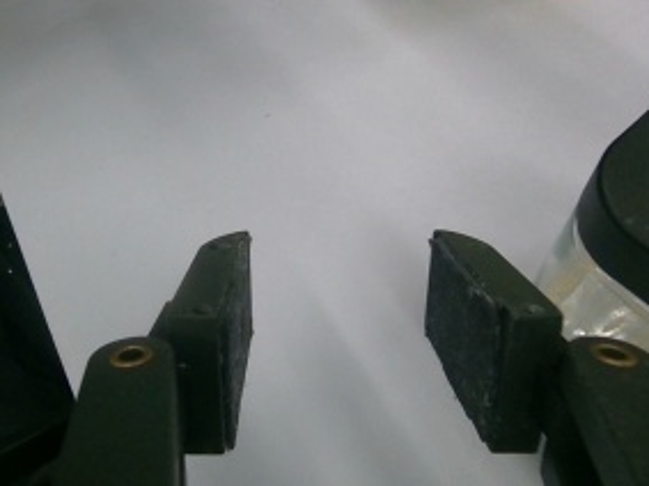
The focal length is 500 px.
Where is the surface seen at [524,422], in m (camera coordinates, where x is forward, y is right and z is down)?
(0.075, 0.030, 0.027)

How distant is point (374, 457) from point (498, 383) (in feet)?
0.304

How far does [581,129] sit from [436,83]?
2.44 inches

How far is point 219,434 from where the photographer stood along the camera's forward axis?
2.89 inches

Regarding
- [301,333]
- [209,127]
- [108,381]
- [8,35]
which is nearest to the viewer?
[108,381]

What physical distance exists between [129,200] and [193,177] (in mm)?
31

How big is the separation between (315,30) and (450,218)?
127 millimetres

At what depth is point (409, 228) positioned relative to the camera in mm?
191

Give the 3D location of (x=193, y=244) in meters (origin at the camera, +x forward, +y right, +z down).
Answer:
(0.203, -0.054, 0.000)

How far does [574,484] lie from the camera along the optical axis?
0.064m

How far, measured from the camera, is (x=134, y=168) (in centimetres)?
22.8

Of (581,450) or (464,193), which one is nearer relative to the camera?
(581,450)

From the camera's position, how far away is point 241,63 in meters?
0.249

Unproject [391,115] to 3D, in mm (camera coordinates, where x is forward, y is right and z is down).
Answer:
(219, 29, -55)

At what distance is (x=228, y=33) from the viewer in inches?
10.30

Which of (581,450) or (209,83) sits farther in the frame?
(209,83)

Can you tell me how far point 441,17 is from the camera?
24.3 centimetres

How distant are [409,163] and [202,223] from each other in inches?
3.49

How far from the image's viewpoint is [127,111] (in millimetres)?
247

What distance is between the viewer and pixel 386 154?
209 mm

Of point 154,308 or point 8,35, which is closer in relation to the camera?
point 154,308

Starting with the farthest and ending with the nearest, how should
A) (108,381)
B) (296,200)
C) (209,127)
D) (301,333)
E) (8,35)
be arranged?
(8,35) > (209,127) > (296,200) > (301,333) > (108,381)

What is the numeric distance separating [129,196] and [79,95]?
3.17 inches
